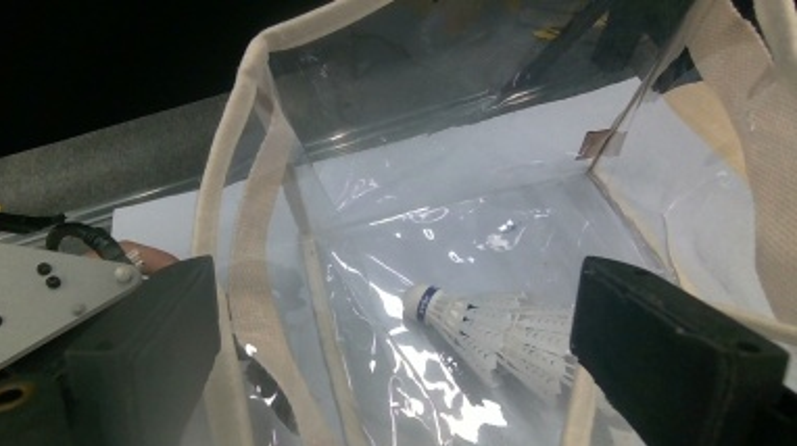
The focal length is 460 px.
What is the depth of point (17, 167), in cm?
145.1
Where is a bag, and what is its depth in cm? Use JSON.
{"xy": [472, 140], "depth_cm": 40.2}
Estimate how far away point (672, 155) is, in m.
0.370
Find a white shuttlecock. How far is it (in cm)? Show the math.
Location: (510, 336)
Opposite edges: (479, 375), (498, 294)
Span in the image = sqrt((498 - 479)^2 + (375 - 294)^2) = 83 px
Actual span ≈ 5.9 cm
Depth = focal length * actual span / span in the image = 460 * 5.9 / 83 = 32.7 cm
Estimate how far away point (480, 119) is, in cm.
41.6
